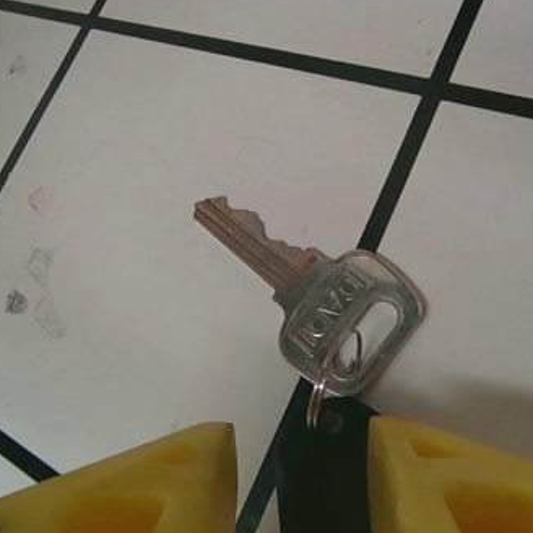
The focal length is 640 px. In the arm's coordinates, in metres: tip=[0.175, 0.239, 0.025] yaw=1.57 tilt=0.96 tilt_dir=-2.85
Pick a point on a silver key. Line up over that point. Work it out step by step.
Silver key: at (325, 296)
Spot straight below the gripper: (335, 461)
Gap right in the picture ~ 0.000 m
Gap up in the picture ~ 0.028 m
Picture right, in the arm's axes = (cos(yaw), sin(yaw)) = (cos(1.57), sin(1.57)) = (0.001, 1.000)
Picture up, in the arm's axes = (-sin(yaw), cos(yaw)) = (-1.000, 0.001)
Move = gap right * picture right + gap up * picture up = 0.000 * (0.001, 1.000) + 0.028 * (-1.000, 0.001) = (-0.028, 0.000) m
Target = tip + move = (0.175, 0.239) + (-0.028, 0.000) = (0.147, 0.239) m
Length of the move = sqrt((-0.028)**2 + 0.000**2) = 0.028 m
Lined up before the move (within 0.02 m)? 0.028 >= 0.02, so no
